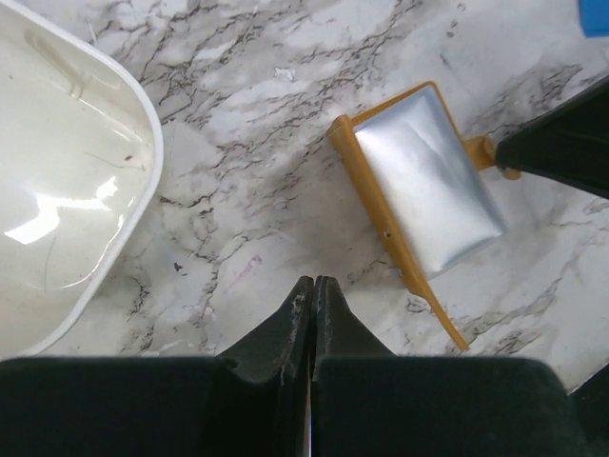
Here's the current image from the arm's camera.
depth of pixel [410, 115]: 22.0cm
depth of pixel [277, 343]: 8.6cm
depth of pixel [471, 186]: 22.6cm
